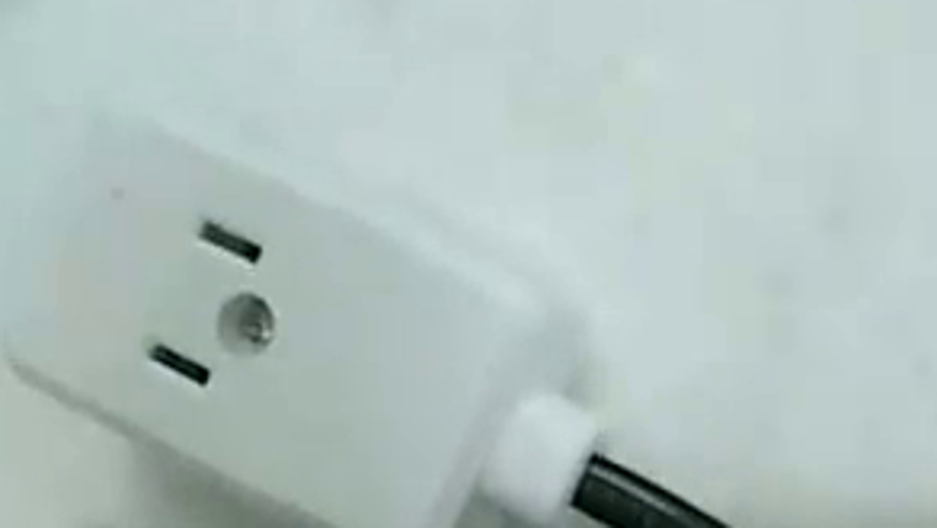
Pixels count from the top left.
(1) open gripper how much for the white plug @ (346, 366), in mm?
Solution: About 27 mm.
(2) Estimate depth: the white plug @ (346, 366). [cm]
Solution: Somewhere near 12.2 cm.
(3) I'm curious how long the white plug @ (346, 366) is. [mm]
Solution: About 52 mm.
